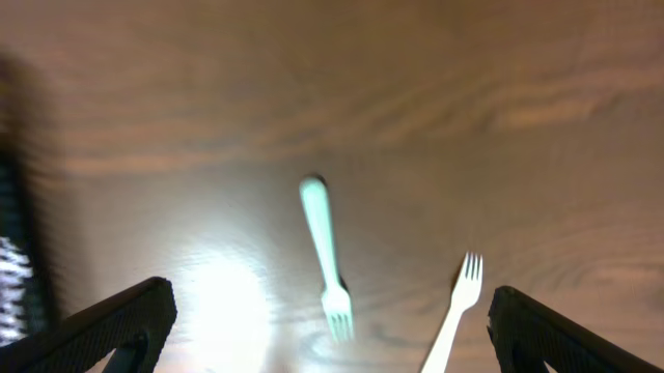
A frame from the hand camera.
How far away from the viewer does the fork near column 335, row 298 sit in centimeters? Just the number.

33.0

how far sideways is the fork near column 335, row 298 from the tool tip
I need it in centimeters. Just the number. Use signs: + is left.

-0.5

